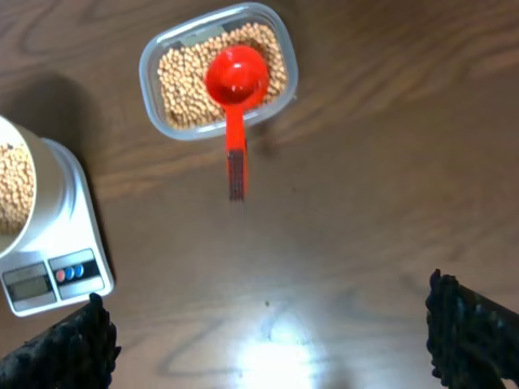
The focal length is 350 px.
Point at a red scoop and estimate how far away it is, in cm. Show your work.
Location: (237, 70)
Edges: (236, 45), (236, 199)
Size in the image = 199 - 45 = 154 px
Physical size: about 15.5 cm
Distance from the camera = focal length * physical size / size in the image = 350 * 15.5 / 154 = 35.2 cm
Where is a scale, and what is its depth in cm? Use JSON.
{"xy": [55, 270], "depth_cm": 44.4}
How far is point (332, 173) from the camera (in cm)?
39.6
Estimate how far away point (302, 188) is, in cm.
40.2
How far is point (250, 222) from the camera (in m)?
0.41
